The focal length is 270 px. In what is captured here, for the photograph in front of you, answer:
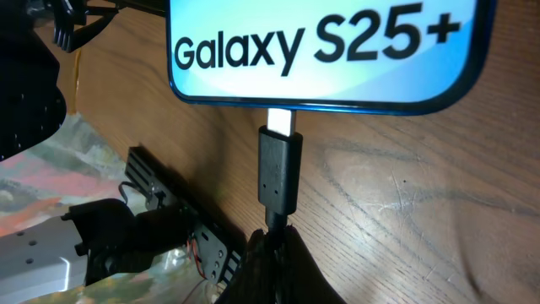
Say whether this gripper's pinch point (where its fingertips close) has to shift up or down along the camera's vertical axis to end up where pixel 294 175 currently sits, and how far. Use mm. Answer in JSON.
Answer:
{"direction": "up", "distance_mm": 28}

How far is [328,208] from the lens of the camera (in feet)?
0.960

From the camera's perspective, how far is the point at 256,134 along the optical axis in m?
0.348

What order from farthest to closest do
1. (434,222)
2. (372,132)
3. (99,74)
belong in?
(99,74) > (372,132) > (434,222)

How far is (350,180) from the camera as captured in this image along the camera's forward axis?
0.276 m

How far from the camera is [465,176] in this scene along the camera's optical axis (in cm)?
21.6

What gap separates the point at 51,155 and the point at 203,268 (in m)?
0.732

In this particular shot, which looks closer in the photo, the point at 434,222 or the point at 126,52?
the point at 434,222

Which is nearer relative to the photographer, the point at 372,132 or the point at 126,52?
the point at 372,132

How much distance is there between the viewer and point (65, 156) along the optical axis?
2.773ft

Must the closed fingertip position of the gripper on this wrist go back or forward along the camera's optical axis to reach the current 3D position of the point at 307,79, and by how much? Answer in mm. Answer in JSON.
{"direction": "back", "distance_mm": 38}

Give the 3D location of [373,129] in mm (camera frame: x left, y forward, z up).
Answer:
(-100, 258, 20)

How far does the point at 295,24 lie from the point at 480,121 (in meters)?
0.219

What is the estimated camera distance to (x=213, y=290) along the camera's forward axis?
378 millimetres

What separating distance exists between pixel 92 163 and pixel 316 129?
0.829 meters

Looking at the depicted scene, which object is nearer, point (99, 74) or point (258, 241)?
point (258, 241)

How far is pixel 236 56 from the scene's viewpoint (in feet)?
0.210

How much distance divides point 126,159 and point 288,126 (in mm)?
524

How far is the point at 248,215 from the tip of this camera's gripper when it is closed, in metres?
0.277

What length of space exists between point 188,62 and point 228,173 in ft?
1.048

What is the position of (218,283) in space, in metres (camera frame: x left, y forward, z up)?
(0.067, 0.377, -0.183)

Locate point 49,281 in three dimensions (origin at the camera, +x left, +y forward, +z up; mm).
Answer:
(203, 253, -122)

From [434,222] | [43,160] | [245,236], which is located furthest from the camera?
[43,160]

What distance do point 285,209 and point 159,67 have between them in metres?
0.467

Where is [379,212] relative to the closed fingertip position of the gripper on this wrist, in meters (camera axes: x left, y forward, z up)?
(-0.106, 0.165, -0.024)

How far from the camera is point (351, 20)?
0.050m

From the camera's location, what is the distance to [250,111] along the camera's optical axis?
35.3 centimetres
